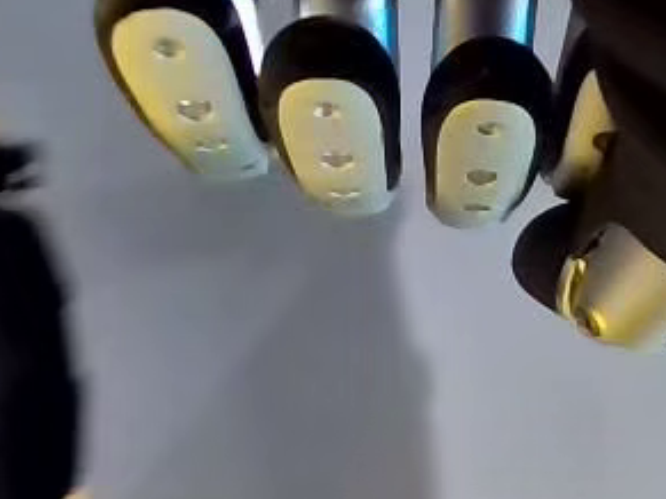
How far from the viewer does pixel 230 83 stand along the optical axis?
11.5 cm

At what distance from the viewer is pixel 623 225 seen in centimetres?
8.7

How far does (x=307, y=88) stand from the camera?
4.40 inches

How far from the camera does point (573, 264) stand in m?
0.108

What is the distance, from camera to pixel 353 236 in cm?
68.9

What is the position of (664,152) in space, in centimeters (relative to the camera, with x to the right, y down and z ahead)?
(3.6, -1.1, 6.9)

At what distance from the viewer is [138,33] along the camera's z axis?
10.7cm

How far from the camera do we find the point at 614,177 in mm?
87

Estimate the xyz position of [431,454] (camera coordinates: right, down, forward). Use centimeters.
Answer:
(10.3, 21.8, 73.3)

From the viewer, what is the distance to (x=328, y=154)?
0.400 ft

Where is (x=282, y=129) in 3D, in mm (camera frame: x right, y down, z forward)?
(-8, -20, 118)

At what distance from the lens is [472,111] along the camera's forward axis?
110 mm
